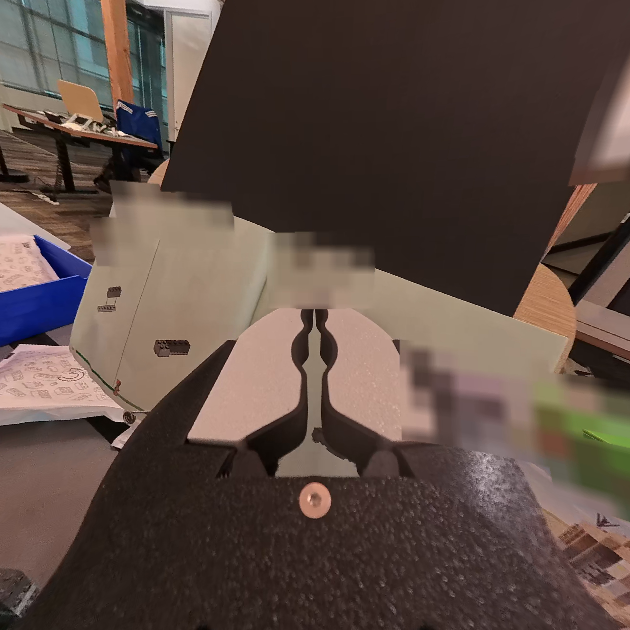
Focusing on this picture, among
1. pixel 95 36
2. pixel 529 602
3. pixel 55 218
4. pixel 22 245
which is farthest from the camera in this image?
pixel 95 36

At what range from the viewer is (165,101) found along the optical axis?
15.771ft

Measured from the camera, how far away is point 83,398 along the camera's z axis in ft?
1.162

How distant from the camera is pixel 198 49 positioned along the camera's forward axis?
408.8 cm

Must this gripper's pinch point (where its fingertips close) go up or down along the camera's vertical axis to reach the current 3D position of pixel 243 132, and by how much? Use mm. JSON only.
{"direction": "up", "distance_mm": 132}

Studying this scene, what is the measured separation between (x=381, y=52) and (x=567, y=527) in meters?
0.383

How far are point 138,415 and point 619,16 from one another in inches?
16.25

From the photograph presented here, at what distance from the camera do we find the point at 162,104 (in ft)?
15.783

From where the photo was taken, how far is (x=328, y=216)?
188mm

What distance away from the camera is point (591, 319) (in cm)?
131.6

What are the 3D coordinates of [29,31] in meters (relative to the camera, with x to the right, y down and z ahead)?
(-4.421, -4.391, 4.087)

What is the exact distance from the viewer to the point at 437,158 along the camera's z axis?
0.566 feet

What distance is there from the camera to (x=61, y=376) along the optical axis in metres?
0.383

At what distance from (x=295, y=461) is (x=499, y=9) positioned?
0.324 meters

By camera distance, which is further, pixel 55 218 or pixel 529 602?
pixel 55 218

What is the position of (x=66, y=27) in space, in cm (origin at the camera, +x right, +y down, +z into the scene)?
(-404.9, -469.7, 431.2)

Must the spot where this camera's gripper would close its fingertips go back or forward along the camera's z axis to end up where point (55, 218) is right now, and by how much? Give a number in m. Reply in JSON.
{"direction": "forward", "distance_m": 2.402}

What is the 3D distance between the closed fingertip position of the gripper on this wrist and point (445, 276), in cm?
9.1

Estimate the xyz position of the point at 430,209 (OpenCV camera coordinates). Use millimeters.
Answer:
(76, -70, 174)

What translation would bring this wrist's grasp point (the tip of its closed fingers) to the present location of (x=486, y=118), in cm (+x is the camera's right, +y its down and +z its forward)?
(10.8, -11.5, 2.2)

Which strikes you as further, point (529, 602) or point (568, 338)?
point (568, 338)

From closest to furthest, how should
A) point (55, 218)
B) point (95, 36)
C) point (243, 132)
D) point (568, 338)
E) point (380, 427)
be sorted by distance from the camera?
point (380, 427) < point (568, 338) < point (243, 132) < point (55, 218) < point (95, 36)

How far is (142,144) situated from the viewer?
267.5cm

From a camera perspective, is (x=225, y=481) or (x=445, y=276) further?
(x=445, y=276)

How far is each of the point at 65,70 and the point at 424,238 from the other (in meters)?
7.318

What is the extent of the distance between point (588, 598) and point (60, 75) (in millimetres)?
7383

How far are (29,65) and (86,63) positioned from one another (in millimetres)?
785
